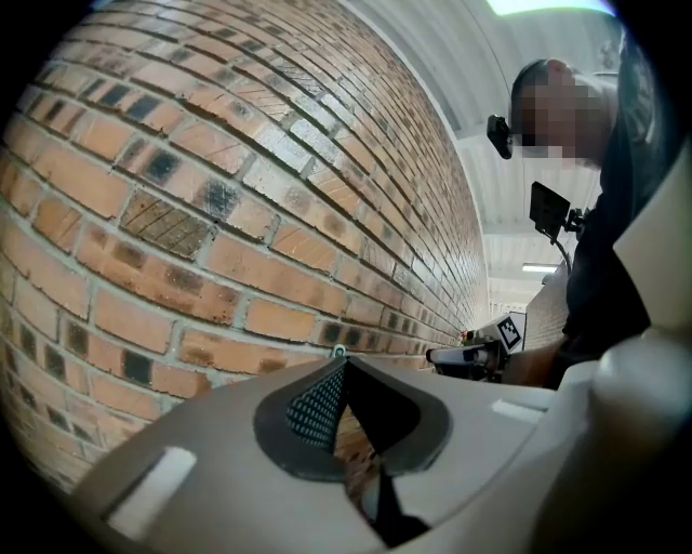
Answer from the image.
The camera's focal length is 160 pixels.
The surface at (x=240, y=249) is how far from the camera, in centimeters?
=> 18.6 cm
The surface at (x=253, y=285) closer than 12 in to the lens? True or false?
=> true
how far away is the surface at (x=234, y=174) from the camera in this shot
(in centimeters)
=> 16.8 cm
